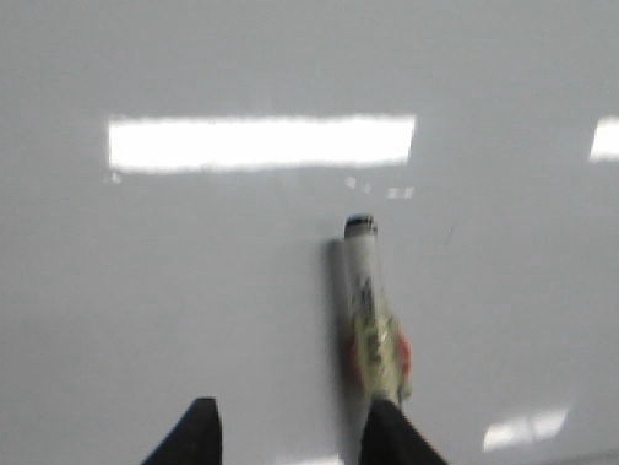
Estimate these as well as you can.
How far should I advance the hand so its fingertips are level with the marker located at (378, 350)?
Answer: 14.3 cm
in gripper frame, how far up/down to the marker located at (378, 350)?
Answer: 5.6 cm down
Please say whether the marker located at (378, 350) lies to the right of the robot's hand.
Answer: yes
